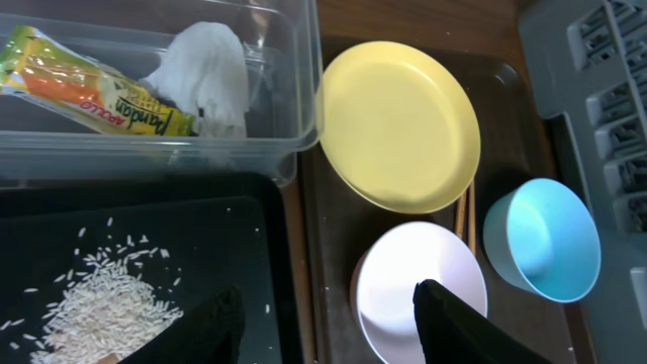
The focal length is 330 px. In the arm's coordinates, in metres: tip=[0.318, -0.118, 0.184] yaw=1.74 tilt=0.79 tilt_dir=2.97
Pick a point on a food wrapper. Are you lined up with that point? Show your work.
Food wrapper: at (55, 77)
Spot straight below the gripper: (249, 284)
Gap right in the picture ≈ -0.151 m
Gap up in the picture ≈ 0.142 m
Picture right, in the arm's axes = (cos(yaw), sin(yaw)) = (cos(1.74), sin(1.74)) = (-0.168, 0.986)
Picture up, in the arm's axes = (-sin(yaw), cos(yaw)) = (-0.986, -0.168)
Move = gap right · picture right + gap up · picture up = -0.151 · (-0.168, 0.986) + 0.142 · (-0.986, -0.168) = (-0.115, -0.173) m
Goal = tip + move = (0.318, -0.118) + (-0.115, -0.173) = (0.203, -0.291) m
Length of the move = √((-0.115)² + (-0.173)²) = 0.208 m
Lined up (within 0.02 m)? 0.208 ≥ 0.02, so no
